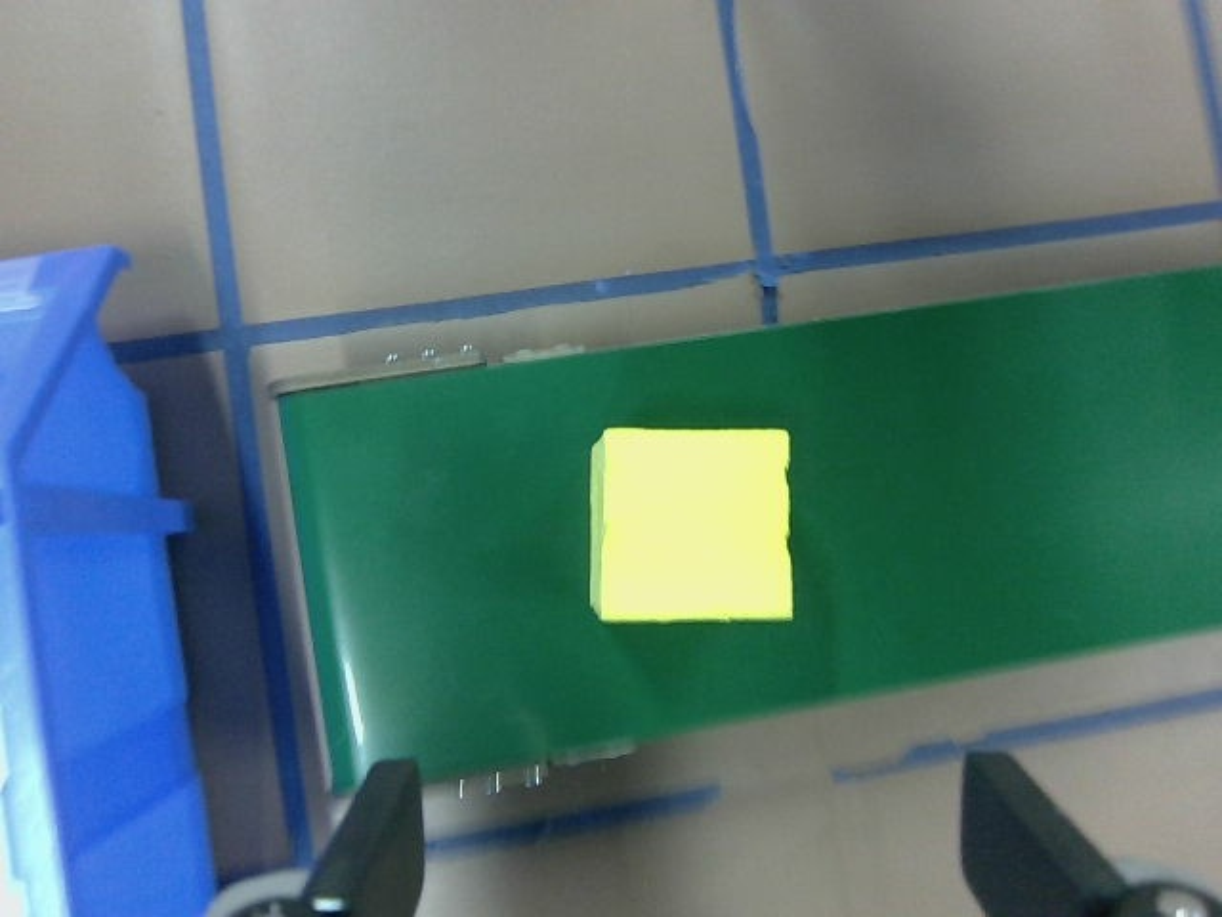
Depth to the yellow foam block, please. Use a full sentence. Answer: The range from the camera to the yellow foam block is 316 mm.
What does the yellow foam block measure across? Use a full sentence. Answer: The yellow foam block is roughly 70 mm across.
